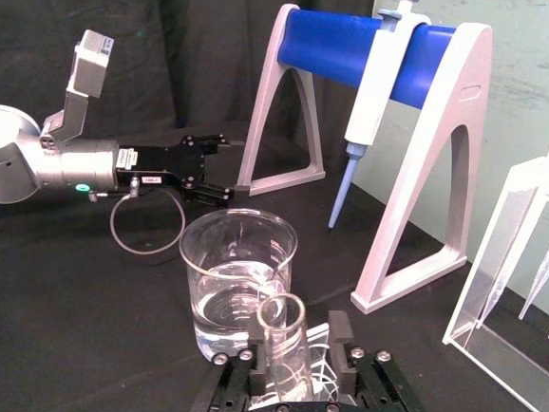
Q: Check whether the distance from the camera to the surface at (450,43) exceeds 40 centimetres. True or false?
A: false
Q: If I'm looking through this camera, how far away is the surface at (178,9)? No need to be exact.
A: Looks like 75 centimetres.
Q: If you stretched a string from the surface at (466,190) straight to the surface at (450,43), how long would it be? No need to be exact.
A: approx 16 centimetres
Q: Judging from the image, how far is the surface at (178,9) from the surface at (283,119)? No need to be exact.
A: Around 36 centimetres.
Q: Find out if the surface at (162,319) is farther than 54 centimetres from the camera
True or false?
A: false
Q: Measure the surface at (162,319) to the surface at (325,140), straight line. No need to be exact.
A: It's about 73 centimetres.
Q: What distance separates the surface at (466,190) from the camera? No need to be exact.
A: Around 39 centimetres.
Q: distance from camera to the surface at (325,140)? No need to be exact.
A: The surface at (325,140) sits about 101 centimetres away.
